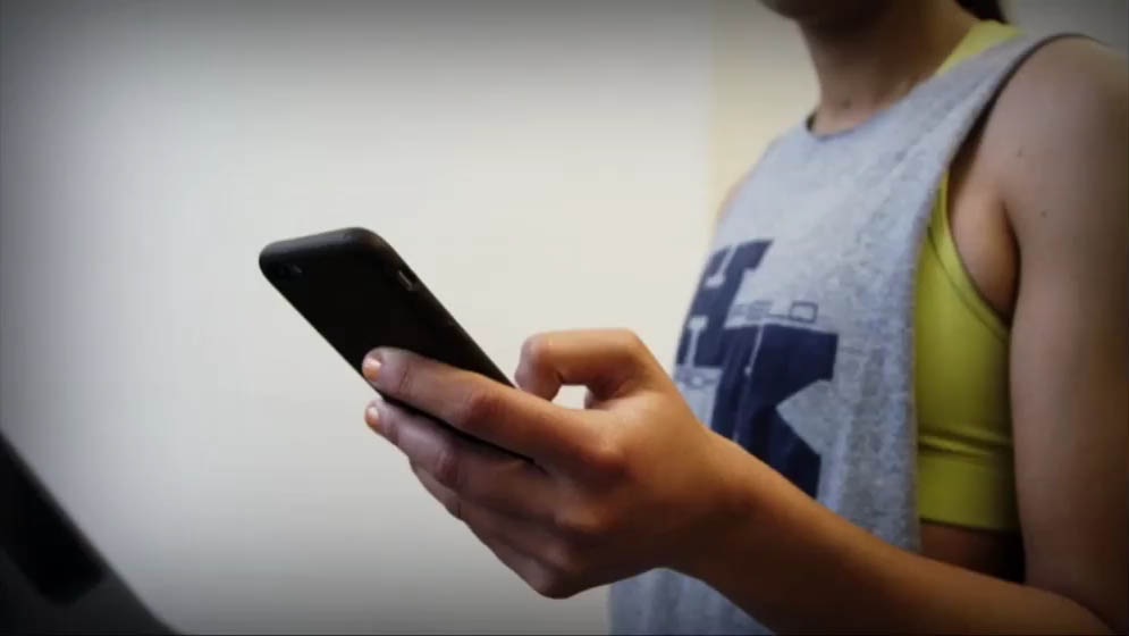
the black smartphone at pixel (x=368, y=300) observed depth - 12.3 inches
